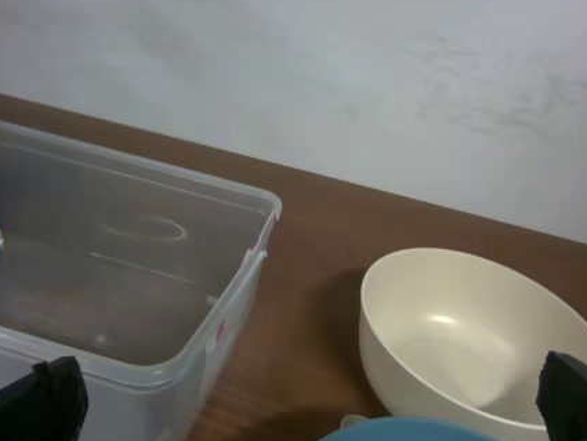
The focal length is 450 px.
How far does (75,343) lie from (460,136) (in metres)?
0.484

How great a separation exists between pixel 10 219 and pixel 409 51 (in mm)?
461

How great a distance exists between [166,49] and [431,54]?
1.152ft

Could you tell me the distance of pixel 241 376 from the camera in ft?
1.027

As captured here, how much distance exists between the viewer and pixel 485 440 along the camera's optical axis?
0.216 meters

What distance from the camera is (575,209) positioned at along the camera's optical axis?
572mm

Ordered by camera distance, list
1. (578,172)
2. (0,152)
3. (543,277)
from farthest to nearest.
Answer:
(578,172) → (543,277) → (0,152)

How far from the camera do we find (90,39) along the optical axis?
634 mm

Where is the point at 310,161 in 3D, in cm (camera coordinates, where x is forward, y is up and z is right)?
(63.4, 8.4, 2.4)

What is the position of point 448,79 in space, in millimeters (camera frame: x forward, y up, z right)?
(540, 172, 189)

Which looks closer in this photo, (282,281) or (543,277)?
(282,281)

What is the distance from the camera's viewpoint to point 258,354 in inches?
13.14

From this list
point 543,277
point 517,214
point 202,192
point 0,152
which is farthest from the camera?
point 517,214

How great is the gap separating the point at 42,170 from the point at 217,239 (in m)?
0.153

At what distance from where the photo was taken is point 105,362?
18.3 cm

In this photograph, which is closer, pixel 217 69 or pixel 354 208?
pixel 354 208

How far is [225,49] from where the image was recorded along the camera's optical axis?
1.944ft

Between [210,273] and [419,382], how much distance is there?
0.624 ft

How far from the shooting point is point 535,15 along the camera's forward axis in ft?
1.598

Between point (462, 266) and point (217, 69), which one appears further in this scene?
point (217, 69)

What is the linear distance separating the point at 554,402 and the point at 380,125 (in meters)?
0.526

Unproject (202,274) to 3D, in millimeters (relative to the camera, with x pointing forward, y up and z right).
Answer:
(373, -45, -75)

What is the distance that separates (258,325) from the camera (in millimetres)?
360
